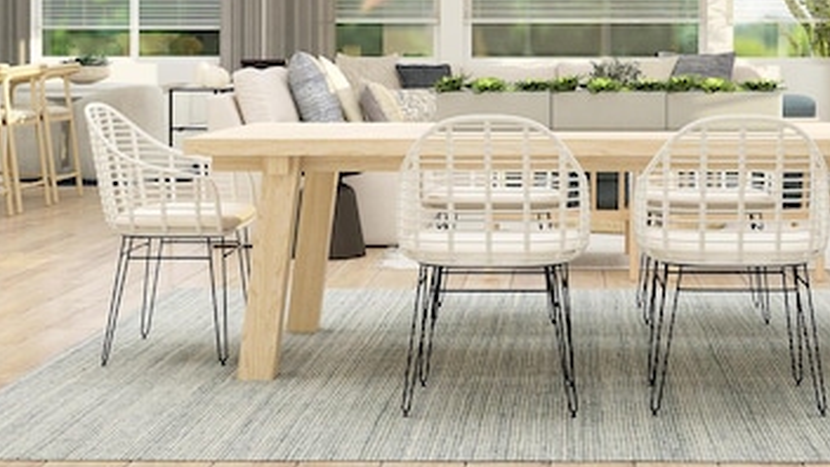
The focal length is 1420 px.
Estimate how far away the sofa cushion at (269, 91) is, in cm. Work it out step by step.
Edge pixels: (234, 95), (291, 95)
Real span ≈ 25.5 cm
Apparent span = 291 - 234 = 57 px
Distance = focal length * real span / apparent span = 1420 * 25.5 / 57 = 635.3 cm
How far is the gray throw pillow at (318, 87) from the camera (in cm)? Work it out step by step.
Edge pixels: (298, 51), (324, 122)
Real span ≈ 35.3 cm
Apparent span = sqrt((324 - 298)^2 + (122 - 51)^2) = 76 px
Distance = focal length * real span / apparent span = 1420 * 35.3 / 76 = 659.6 cm
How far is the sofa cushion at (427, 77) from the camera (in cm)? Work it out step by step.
Edge pixels: (396, 75), (452, 75)
Real span ≈ 35.7 cm
Apparent span = 452 - 396 = 56 px
Distance = focal length * real span / apparent span = 1420 * 35.7 / 56 = 905.3 cm
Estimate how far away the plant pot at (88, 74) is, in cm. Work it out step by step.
Edge pixels: (70, 75), (110, 74)
Real span ≈ 28.9 cm
Apparent span = sqrt((110 - 70)^2 + (75 - 74)^2) = 40 px
Distance = focal length * real span / apparent span = 1420 * 28.9 / 40 = 1026.0 cm
